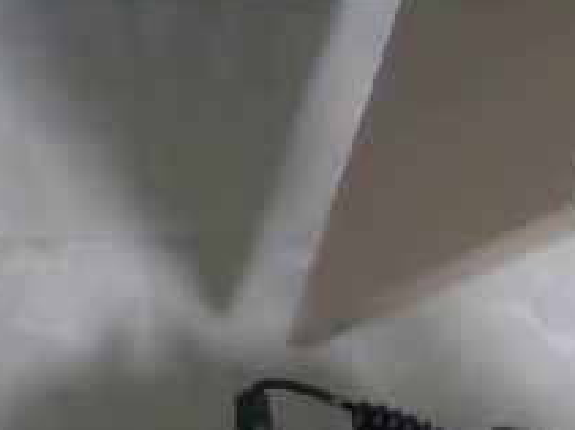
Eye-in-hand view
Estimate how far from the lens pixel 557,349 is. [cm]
92.8
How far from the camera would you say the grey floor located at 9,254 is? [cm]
78.6
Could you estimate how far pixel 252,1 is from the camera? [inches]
37.5
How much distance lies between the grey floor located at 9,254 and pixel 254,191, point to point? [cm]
24.6
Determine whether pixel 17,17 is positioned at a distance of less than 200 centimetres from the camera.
yes
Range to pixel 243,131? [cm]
90.4
